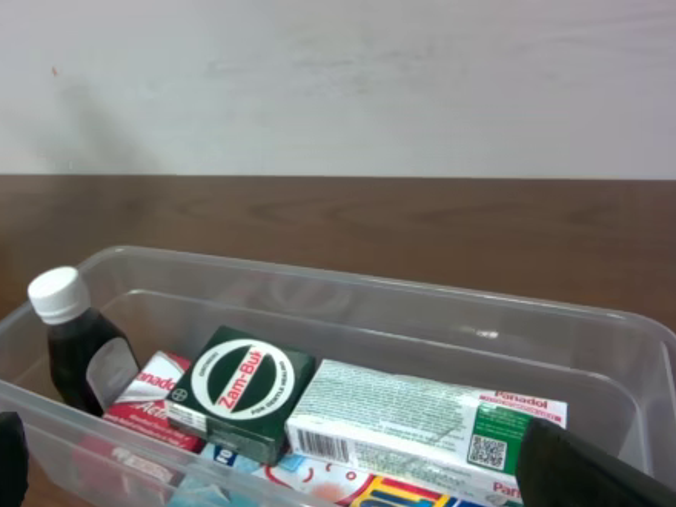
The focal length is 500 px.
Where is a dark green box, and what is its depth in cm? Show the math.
Position in the image: (235, 394)
Edges: (217, 443), (259, 340)
Apparent span = √((259 − 217)² + (443 − 340)²) = 111 px
Real span ≈ 6.2 cm
Distance = focal length × real span / apparent span = 500 × 6.2 / 111 = 27.9 cm
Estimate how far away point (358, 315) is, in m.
0.28
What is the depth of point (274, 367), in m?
0.28
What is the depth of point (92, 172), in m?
0.82
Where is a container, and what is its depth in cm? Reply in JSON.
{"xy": [593, 358], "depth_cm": 22.2}
